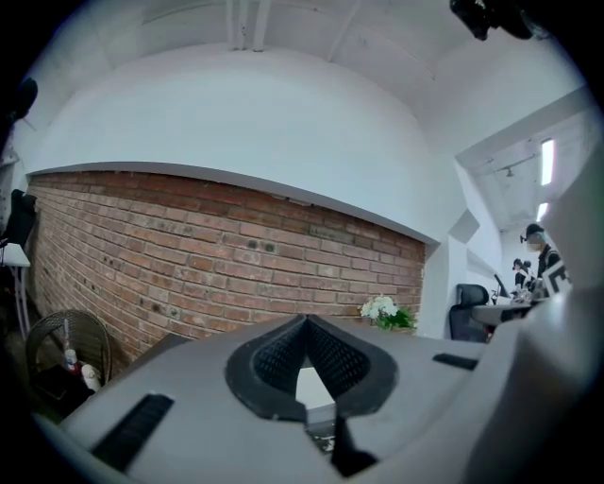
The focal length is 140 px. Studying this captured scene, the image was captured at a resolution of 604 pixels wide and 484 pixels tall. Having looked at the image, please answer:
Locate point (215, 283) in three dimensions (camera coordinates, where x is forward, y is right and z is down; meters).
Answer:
(0.505, -0.353, 0.163)

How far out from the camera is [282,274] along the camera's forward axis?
58.4 cm

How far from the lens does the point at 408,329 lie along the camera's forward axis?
730mm

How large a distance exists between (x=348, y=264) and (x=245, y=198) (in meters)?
0.569

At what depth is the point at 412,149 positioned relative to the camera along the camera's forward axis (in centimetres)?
81.2

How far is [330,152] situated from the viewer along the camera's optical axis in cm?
56.9

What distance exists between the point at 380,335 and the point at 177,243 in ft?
2.309

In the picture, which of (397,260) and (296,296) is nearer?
(296,296)

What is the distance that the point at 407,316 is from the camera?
480 millimetres

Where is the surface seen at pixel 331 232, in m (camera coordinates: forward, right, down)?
(0.674, 0.133, -0.049)

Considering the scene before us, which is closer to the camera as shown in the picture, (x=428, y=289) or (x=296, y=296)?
(x=296, y=296)

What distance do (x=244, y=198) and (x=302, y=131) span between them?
39.6 cm

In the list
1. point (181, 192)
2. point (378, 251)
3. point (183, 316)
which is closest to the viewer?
point (183, 316)

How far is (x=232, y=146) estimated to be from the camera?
17.86 inches

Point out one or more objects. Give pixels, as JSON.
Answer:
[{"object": "white box", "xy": [311, 386]}]

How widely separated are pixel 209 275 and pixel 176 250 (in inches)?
7.23

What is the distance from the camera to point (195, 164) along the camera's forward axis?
1.341ft

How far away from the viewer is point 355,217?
723 millimetres
